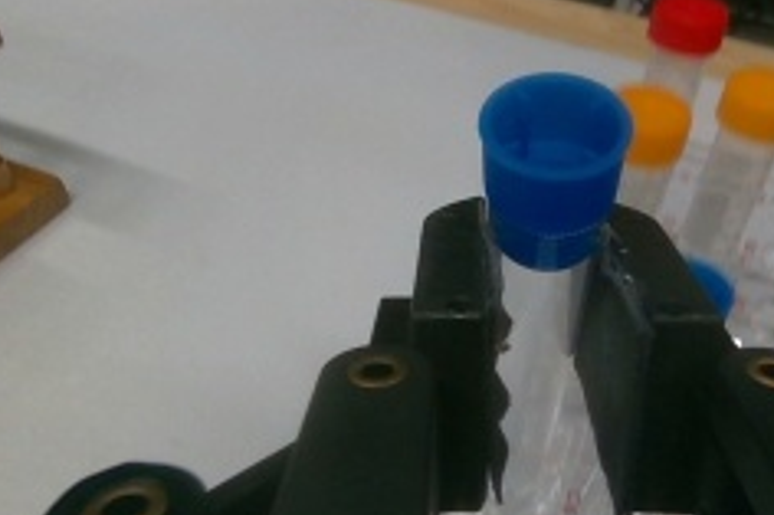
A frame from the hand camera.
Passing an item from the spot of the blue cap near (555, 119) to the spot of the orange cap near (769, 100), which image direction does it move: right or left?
Right
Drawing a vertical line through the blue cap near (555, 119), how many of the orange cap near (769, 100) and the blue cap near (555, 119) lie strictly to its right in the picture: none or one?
One
